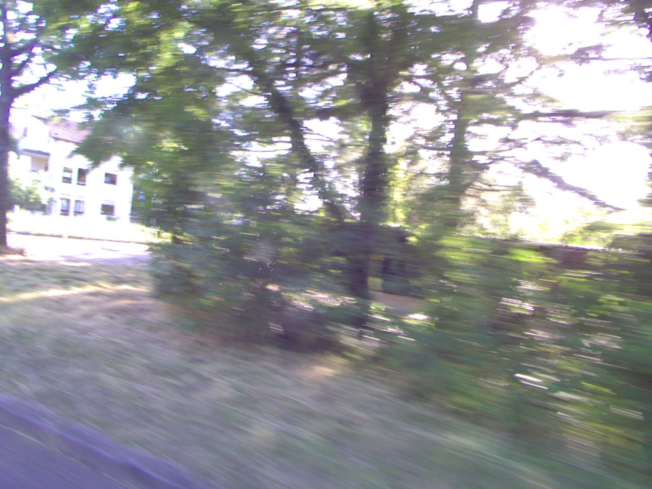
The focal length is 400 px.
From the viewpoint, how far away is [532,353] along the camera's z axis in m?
3.45

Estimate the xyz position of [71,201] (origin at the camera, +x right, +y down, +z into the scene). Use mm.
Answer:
(-22432, -3674, 34755)

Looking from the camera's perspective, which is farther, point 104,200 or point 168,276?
point 104,200

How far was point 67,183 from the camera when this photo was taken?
3441 centimetres

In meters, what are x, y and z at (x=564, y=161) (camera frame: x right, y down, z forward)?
(1.73, -0.58, 3.01)

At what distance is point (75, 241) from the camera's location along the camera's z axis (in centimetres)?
1952

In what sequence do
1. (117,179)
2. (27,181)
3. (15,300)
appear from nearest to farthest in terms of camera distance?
(15,300) → (27,181) → (117,179)

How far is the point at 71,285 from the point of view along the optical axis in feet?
23.1

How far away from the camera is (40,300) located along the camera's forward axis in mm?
5652

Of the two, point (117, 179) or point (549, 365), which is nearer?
point (549, 365)

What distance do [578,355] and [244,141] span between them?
4087 mm

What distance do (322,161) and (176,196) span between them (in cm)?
257

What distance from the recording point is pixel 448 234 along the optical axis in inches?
137

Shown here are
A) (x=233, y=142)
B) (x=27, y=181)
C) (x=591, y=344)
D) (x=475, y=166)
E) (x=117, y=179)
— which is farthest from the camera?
(x=117, y=179)

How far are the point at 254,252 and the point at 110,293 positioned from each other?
140 inches

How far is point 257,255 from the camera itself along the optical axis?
461 cm

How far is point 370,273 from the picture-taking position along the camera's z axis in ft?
19.2

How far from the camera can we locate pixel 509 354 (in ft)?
14.9

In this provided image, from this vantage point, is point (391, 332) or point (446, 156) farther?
point (391, 332)

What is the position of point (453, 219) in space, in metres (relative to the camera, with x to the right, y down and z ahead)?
(1.12, -0.21, 3.59)

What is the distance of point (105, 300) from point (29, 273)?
3.14 m

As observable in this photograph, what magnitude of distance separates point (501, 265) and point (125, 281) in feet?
23.8

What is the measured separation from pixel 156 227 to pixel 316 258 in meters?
2.08
